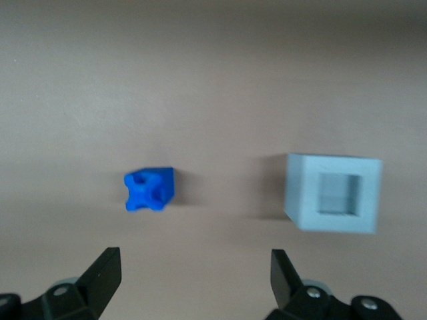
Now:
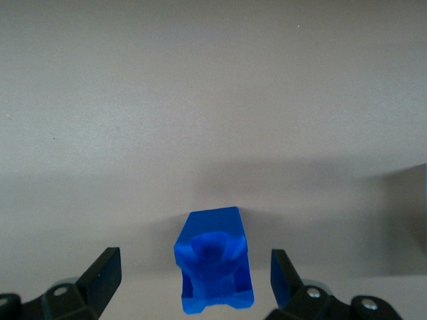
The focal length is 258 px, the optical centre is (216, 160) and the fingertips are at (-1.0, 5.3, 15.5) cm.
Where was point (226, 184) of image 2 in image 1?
[167, 152]
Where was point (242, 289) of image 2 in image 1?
[156, 201]
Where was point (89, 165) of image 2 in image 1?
[84, 131]
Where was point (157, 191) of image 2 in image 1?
[123, 153]
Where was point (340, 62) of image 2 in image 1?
[243, 85]
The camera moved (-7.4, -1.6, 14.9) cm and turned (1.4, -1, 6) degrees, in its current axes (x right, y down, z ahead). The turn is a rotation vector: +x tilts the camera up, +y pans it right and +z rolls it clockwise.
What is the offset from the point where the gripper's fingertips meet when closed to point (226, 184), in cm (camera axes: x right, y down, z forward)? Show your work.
Match in image 1: (167, 152)
Lens distortion: small
Corrected for the turn = (167, 152) rotated by (-1.4, 1, -6) degrees = (171, 163)
Disparity in x = 171 - 226 = -55 px
Pixels from centre = 171 - 216 = -45 px
Depth = (focal length * move right - pixels from centre * move ahead) / disparity = (258 * (-7.4) - (-45) * 14.9) / (-55) = (-1909.2 - (-670.5)) / (-55) = -1238.7 / (-55) = 22.5 cm
Right of the camera = (x - centre x) * depth / focal length = (226 - 216) * 22.5 / 258 = 0.9 cm
Down from the camera = (y - centre y) * depth / focal length = (184 - 160) * 22.5 / 258 = 2.1 cm
From the fingertips = (right, down, depth) - fingertips = (0.9, 2.1, 22.5) - (-1.0, 5.3, 15.5) = (1.9, -3.2, 7.0) cm
Between the fingers? no
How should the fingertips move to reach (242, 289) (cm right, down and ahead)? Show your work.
Match in image 1: (156, 201)
Lens distortion: small
Corrected for the turn = (156, 201) rotated by (-1.4, 1, -6) degrees = (165, 213)
Disparity in x = 165 - 242 = -77 px
Pixels from centre = 165 - 216 = -51 px
Depth = (focal length * move right - pixels from centre * move ahead) / disparity = (258 * (-7.4) - (-51) * 14.9) / (-77) = (-1909.2 - (-759.9)) / (-77) = -1149.3 / (-77) = 14.9 cm
Right of the camera = (x - centre x) * depth / focal length = (242 - 216) * 14.9 / 258 = 1.5 cm
Down from the camera = (y - centre y) * depth / focal length = (289 - 160) * 14.9 / 258 = 7.5 cm
From the fingertips = (right, down, depth) - fingertips = (1.5, 7.5, 14.9) - (-1.0, 5.3, 15.5) = (2.5, 2.2, -0.6) cm
Between the fingers? no
